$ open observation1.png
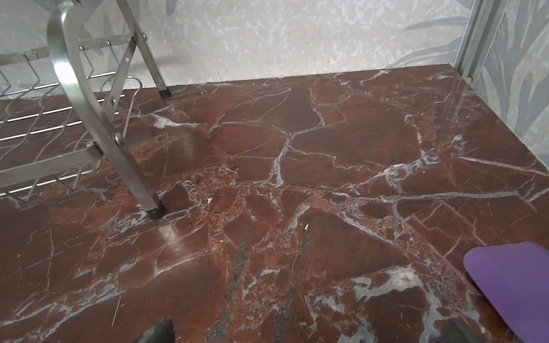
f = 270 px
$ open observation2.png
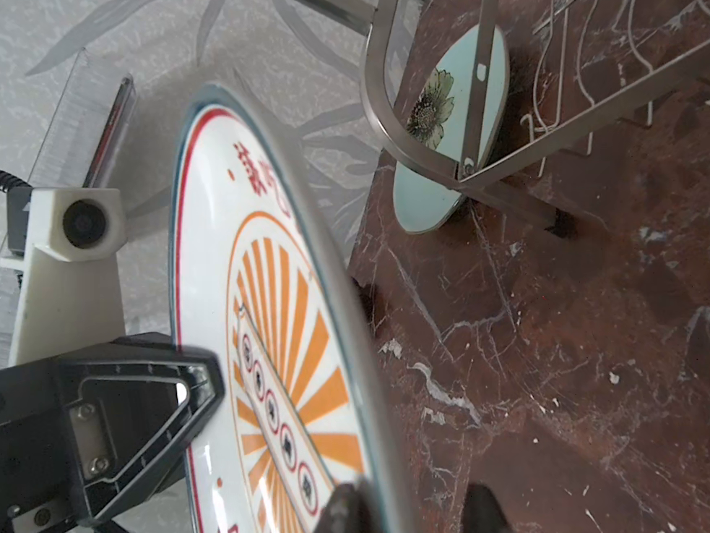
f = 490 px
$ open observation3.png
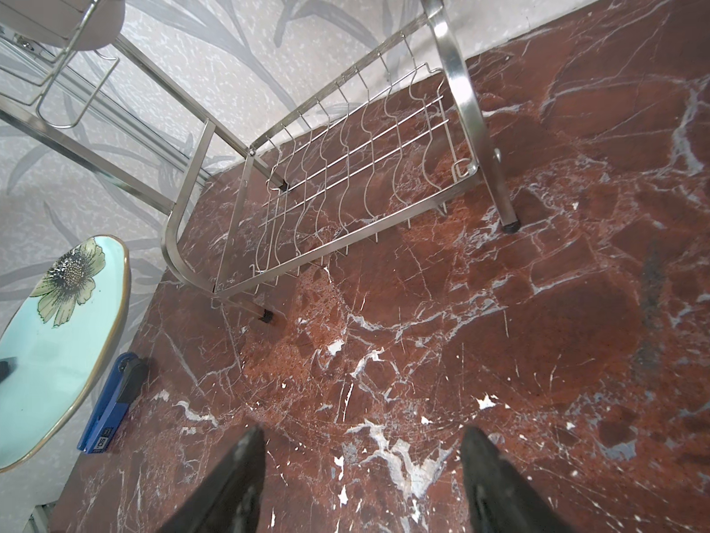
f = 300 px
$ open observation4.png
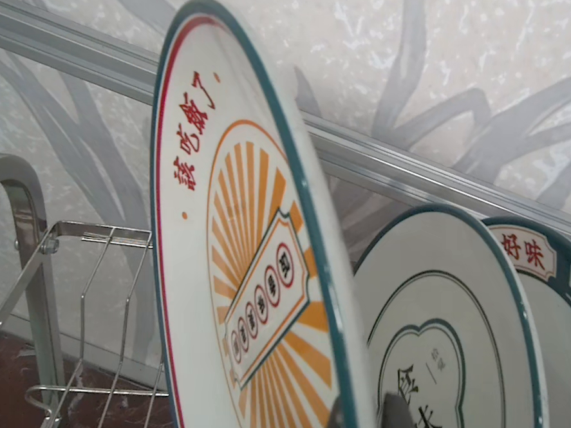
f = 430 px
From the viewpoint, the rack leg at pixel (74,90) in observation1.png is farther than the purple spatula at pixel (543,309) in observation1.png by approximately 4.8 cm.
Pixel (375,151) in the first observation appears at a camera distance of 29.3 cm.
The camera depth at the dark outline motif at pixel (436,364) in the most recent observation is 22.0 cm.
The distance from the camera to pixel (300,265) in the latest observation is 12.5 cm.
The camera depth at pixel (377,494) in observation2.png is 8.5 cm.
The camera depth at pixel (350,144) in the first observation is 30.7 cm.
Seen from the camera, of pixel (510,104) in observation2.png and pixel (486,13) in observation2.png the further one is pixel (510,104) in observation2.png.
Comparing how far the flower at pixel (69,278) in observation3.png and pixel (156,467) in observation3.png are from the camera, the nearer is the flower at pixel (69,278) in observation3.png.
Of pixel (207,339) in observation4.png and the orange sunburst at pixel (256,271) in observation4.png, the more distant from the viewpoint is pixel (207,339) in observation4.png.
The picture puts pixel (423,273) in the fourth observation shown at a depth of 24.9 cm.
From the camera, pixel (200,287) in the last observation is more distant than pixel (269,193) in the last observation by 8.7 cm.
